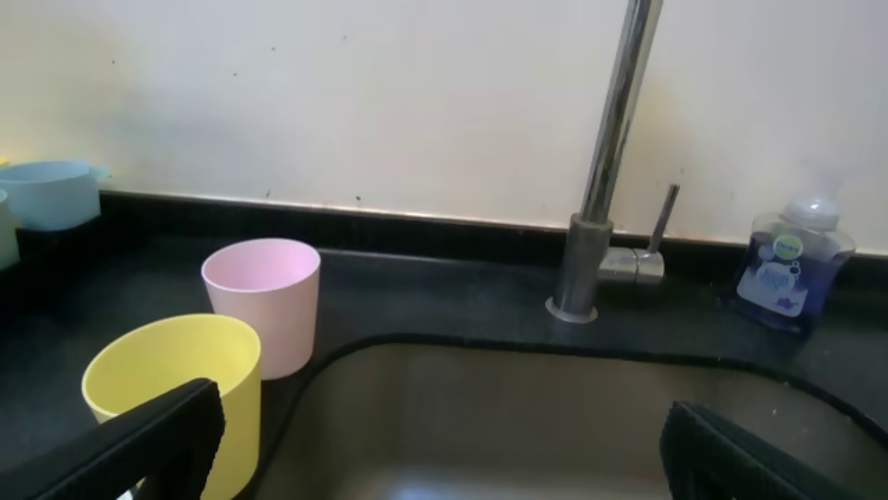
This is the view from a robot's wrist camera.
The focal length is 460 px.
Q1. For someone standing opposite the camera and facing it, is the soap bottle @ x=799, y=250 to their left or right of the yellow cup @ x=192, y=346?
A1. left

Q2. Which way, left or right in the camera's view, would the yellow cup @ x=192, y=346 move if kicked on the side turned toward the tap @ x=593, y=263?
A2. left

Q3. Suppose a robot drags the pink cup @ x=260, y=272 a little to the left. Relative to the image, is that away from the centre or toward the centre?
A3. away from the centre

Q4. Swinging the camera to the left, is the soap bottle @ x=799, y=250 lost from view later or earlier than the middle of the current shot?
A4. earlier

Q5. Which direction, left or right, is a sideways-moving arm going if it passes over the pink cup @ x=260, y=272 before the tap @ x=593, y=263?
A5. right

